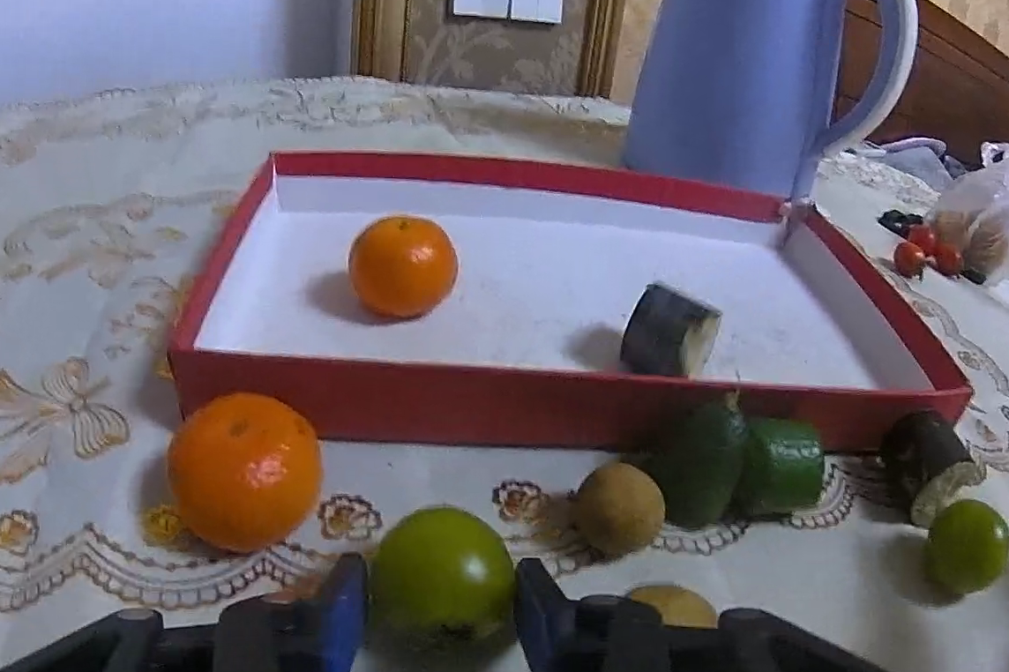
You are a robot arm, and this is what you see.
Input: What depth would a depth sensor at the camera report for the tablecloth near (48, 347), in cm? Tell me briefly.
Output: About 23cm.
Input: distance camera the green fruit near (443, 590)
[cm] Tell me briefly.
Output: Maybe 14cm.
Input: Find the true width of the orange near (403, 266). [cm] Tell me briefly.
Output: 4cm
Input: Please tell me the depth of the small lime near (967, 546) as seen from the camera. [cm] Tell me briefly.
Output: Somewhere near 17cm.
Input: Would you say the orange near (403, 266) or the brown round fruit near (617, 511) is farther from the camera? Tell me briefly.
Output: The farther one is the orange.
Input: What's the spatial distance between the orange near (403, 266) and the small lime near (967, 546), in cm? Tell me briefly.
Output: That's roughly 23cm.
